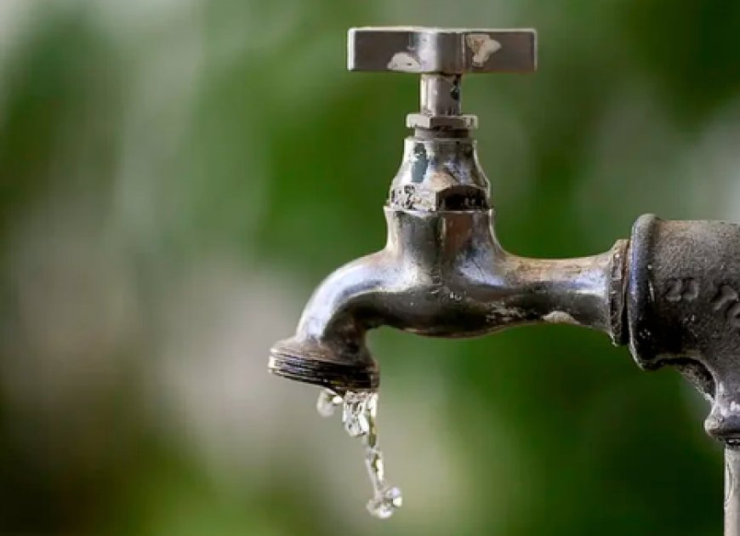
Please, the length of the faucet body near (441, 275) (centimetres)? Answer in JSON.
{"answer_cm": 8.8}
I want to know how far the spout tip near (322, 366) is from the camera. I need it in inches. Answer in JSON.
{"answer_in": 16.0}
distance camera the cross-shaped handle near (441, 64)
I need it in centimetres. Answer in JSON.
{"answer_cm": 39.0}
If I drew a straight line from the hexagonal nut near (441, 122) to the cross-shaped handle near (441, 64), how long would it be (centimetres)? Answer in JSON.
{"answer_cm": 1.4}
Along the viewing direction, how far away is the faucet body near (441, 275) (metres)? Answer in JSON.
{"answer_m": 0.401}
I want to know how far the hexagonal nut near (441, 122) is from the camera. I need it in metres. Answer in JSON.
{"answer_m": 0.396}
